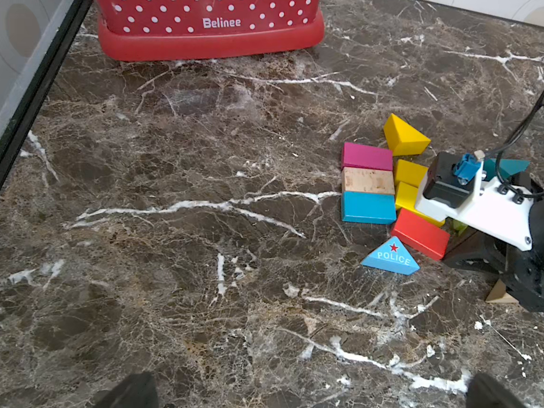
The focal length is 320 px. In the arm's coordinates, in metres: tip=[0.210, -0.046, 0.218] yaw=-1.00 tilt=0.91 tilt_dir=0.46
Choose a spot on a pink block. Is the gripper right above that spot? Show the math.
Pink block: pixel (360, 155)
Going straight down, the gripper lands at: (273, 375)
Error right in the image ≈ 0.092 m
Error up in the image ≈ 0.220 m
Image right, in the arm's axes = (cos(yaw), sin(yaw)) = (cos(-1.00), sin(-1.00)) = (0.540, -0.841)
Image up, in the arm's axes = (-sin(yaw), cos(yaw)) = (0.841, 0.540)
Move = error right × image right + error up × image up = 0.092 × (0.540, -0.841) + 0.220 × (0.841, 0.540) = (0.235, 0.041) m
Target = tip + move = (0.210, -0.046) + (0.235, 0.041) = (0.445, -0.005) m
Distance to move = √(0.235² + 0.041²) = 0.239 m
Lined up (within 0.02 m)? 0.239 ≥ 0.02, so no
